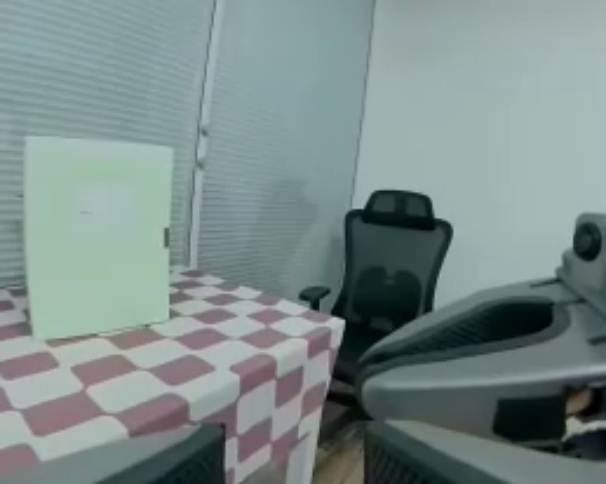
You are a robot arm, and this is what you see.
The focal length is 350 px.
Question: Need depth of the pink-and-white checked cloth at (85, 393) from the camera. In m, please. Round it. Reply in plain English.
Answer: Approximately 0.4 m.

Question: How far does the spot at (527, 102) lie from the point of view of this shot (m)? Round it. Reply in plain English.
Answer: I'd estimate 1.6 m.

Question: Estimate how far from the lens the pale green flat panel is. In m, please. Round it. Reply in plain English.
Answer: The depth is 0.5 m.

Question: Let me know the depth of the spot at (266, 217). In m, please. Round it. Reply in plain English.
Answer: Close to 1.5 m.

